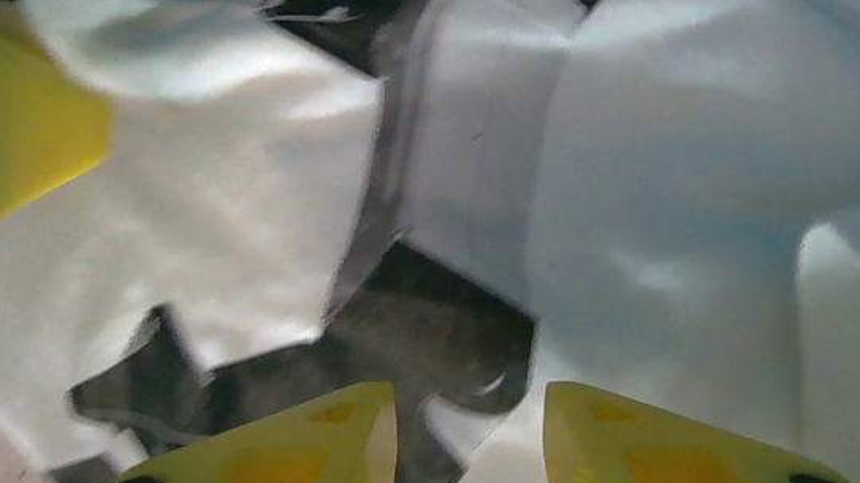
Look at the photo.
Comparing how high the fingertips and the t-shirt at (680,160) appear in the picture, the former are lower.
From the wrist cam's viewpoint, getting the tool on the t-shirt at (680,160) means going up.
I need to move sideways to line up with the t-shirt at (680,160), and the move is 4.6 cm right.
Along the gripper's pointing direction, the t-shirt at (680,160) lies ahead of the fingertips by 5.6 cm.
